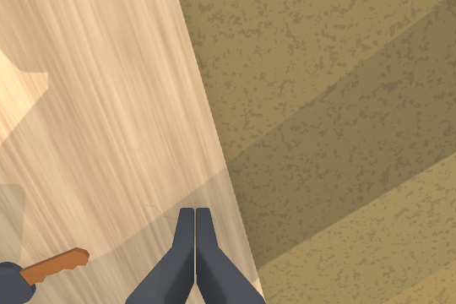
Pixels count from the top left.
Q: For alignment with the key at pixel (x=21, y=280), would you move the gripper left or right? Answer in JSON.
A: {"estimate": "left"}
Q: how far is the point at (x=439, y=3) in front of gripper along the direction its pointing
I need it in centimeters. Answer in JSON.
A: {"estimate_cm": 0.7}
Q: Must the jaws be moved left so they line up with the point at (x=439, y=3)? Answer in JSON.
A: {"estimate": false}
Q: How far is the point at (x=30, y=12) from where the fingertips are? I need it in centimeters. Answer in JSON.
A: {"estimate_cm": 9.5}
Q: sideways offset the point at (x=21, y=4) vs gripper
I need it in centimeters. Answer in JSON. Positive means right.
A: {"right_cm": -5.5}
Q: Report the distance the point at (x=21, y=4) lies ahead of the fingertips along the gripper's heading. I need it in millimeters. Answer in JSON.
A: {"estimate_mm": 7}
